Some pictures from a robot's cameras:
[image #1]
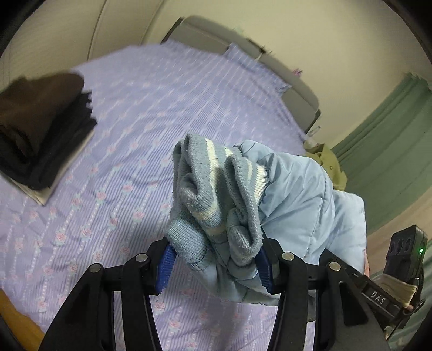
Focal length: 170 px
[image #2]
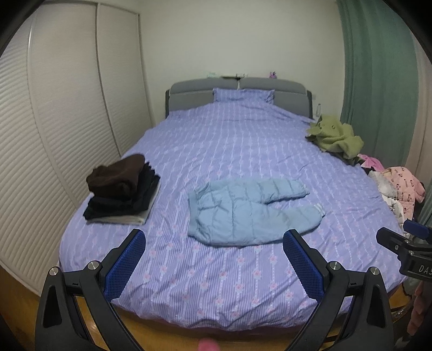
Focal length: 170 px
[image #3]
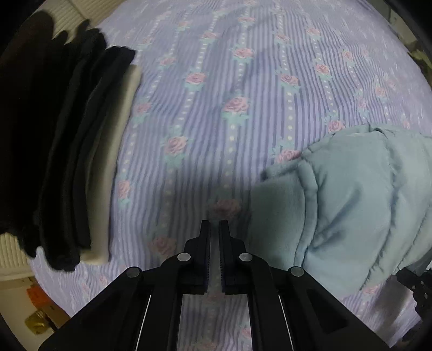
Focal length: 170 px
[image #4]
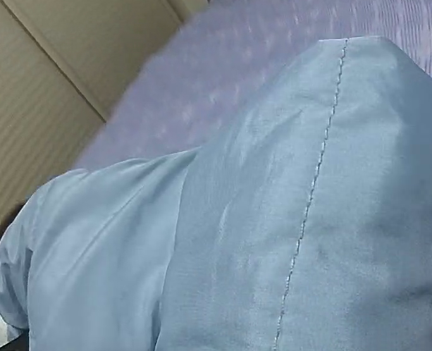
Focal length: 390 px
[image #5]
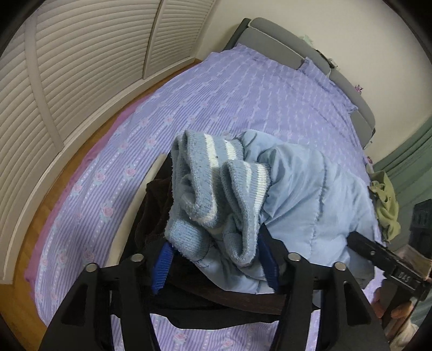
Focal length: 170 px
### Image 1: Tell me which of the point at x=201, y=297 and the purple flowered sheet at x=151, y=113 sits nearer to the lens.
the point at x=201, y=297

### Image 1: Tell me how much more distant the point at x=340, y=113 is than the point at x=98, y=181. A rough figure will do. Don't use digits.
one hundred twenty-seven centimetres

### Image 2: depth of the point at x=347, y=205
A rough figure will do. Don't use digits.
fifty-seven centimetres

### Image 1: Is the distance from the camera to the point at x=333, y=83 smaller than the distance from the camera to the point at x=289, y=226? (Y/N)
N

